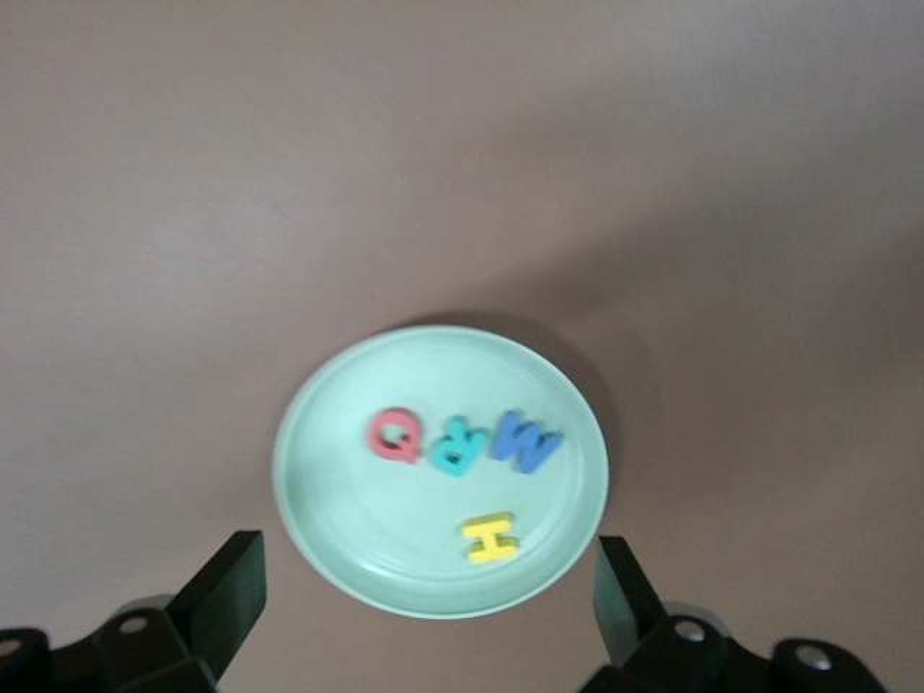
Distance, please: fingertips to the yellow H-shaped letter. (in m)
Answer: Roughly 0.210 meters
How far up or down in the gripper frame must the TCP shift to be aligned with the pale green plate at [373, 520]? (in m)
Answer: Down 0.068 meters
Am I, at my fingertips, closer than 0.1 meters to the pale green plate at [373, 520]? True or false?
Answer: False
